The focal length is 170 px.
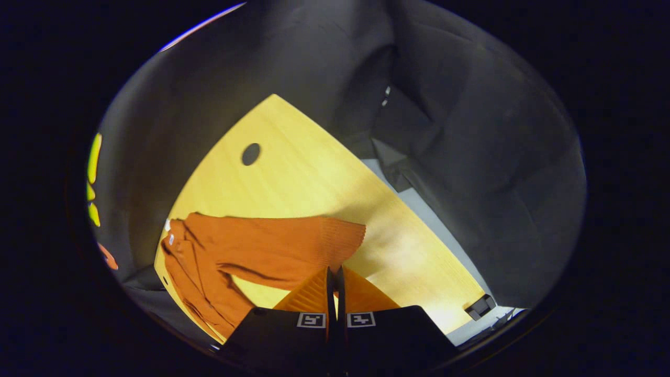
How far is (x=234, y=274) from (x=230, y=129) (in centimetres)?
39.8

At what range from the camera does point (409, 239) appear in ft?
0.716

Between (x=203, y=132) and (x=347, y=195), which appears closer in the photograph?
(x=347, y=195)

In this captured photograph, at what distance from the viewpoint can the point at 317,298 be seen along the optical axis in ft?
0.288

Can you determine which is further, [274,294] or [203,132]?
[203,132]

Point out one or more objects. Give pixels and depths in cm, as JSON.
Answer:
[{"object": "sleeve", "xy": [282, 248], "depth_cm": 25.1}, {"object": "table", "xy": [314, 178], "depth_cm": 27.0}]

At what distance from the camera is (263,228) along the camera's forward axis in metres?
0.266

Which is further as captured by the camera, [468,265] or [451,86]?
[468,265]

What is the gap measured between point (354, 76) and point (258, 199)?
474 mm

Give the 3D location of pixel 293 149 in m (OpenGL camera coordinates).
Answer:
(-0.077, 0.090, -0.292)

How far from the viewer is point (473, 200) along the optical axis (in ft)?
1.825

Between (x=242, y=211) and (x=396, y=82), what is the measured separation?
0.663 m

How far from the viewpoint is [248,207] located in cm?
28.6

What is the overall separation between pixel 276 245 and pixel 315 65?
1.540ft

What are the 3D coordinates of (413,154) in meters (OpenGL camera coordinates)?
(0.385, 0.218, -0.755)

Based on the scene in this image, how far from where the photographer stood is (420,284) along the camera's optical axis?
197mm

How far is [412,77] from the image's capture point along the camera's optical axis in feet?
1.232

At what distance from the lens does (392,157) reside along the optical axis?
90.2cm
